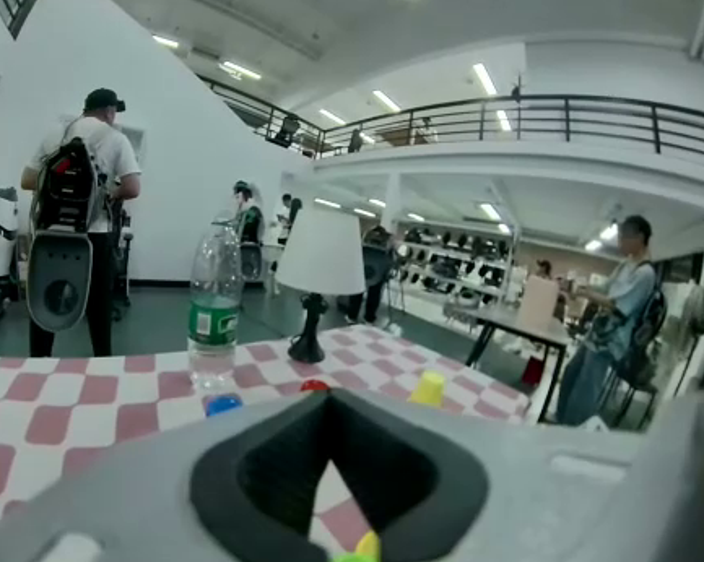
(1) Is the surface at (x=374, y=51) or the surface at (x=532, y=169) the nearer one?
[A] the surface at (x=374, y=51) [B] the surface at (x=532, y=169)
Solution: B
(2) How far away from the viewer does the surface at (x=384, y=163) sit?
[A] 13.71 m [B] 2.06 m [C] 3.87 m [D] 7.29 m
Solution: C
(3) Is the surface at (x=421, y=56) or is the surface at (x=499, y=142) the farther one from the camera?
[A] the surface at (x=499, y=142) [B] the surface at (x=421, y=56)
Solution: B
